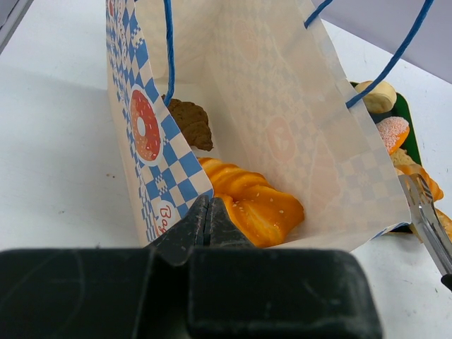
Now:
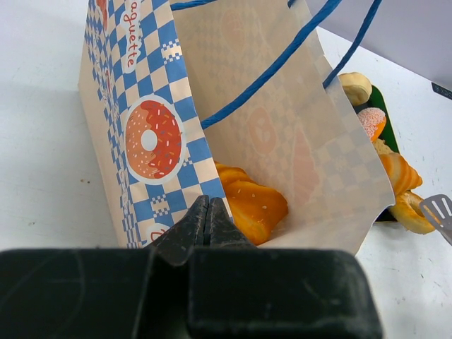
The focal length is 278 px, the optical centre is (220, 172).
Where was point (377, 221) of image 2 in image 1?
[392, 232]
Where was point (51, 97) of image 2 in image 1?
[83, 95]
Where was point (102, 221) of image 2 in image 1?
[124, 214]
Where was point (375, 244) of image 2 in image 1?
[388, 254]
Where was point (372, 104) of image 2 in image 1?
[396, 112]
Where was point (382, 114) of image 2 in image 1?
[405, 123]
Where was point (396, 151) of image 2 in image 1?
[418, 162]
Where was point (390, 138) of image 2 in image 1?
[413, 148]
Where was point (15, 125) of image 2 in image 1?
[51, 120]
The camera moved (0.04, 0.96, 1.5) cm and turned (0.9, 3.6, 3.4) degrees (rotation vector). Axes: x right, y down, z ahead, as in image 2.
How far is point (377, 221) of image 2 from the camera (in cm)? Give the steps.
Match in image 1: (392, 232)
Lens distortion: small
With the camera's turn undone = (392, 232) rotated by (-0.9, -3.6, -3.4) degrees = (372, 225)
Parallax in x = 372 - 377 = -5 px, too small to triangulate
Depth ≈ 52.8 cm
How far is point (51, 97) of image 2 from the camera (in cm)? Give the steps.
Match in image 1: (83, 95)
Lens distortion: small
With the camera's turn undone = (83, 95) rotated by (-0.9, -3.6, -3.4) degrees = (57, 106)
Parallax in y = 106 - 97 = 9 px, too small to triangulate
Depth ≈ 38.9 cm
